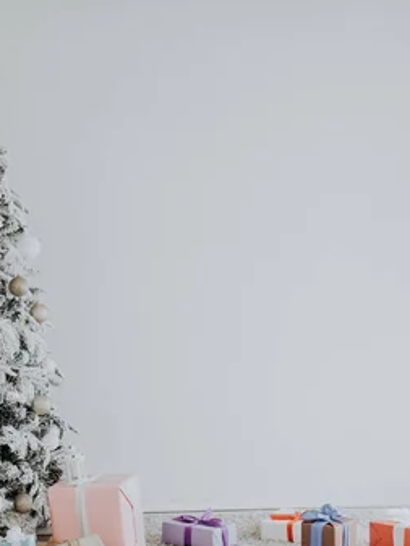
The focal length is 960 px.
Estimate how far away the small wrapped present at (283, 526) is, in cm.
345.3
